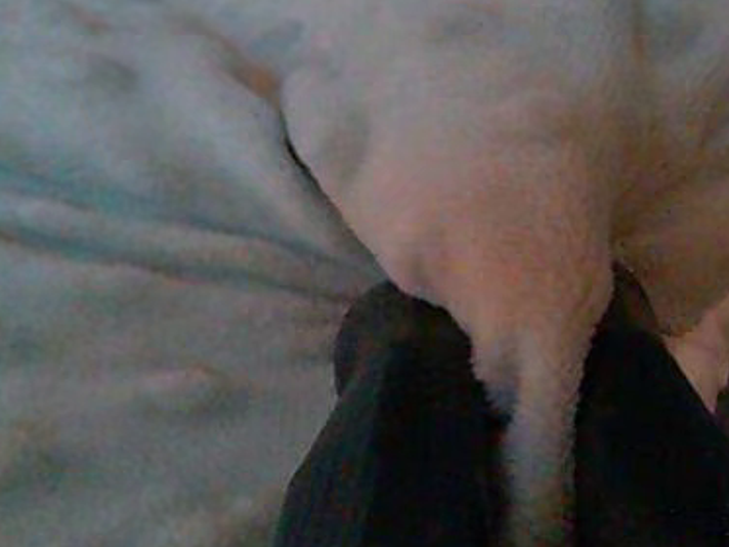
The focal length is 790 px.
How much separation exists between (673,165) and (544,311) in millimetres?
47

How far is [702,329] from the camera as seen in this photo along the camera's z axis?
0.362 feet

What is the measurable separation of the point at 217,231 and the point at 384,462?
56 mm

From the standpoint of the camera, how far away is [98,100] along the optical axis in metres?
0.114

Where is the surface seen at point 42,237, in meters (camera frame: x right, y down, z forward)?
(-0.044, -0.005, 0.112)

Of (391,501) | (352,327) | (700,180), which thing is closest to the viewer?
(391,501)

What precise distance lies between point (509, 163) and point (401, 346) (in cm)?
2.1

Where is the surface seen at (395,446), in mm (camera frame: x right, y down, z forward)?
(3, 14, 63)

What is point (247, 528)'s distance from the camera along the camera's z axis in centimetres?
8.8

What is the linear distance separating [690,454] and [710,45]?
0.235 ft

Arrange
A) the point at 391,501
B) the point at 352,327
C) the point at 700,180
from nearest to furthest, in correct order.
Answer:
the point at 391,501, the point at 352,327, the point at 700,180

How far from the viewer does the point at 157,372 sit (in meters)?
0.101

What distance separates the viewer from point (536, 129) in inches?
3.07

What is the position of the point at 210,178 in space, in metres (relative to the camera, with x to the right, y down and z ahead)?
(-0.021, -0.013, 0.109)

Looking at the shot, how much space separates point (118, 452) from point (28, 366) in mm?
17

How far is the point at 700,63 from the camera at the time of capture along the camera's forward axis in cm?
10.7

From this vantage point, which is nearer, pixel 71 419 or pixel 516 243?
pixel 516 243

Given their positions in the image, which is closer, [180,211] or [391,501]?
[391,501]

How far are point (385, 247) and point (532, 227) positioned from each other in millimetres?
19

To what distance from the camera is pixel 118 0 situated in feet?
0.463

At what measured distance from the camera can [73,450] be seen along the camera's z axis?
94mm

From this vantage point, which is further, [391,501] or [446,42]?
[446,42]

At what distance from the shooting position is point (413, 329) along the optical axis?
0.072 meters
